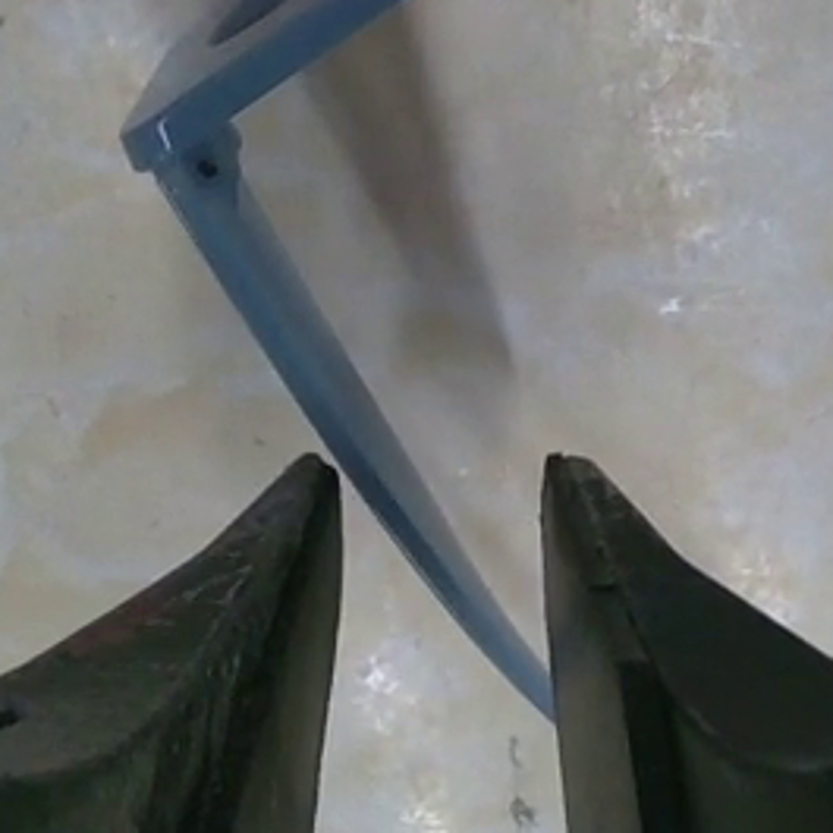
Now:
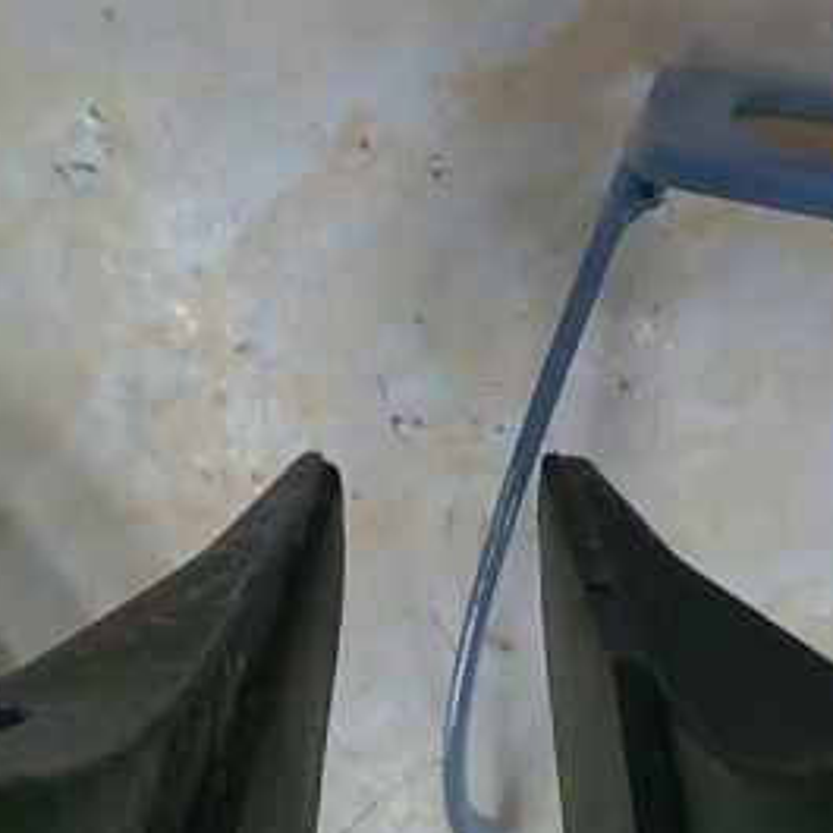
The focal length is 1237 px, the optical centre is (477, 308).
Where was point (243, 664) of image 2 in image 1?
on the gripper
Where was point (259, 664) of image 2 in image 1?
on the gripper
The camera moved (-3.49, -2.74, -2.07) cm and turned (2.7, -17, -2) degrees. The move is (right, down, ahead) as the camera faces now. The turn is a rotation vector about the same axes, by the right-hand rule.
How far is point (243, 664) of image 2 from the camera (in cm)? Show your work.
Match in image 1: it moves with the camera, so can't triangulate
Depth: about 8.5 cm
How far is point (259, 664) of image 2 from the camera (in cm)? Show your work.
Match in image 1: it moves with the camera, so can't triangulate
Depth: about 8.6 cm
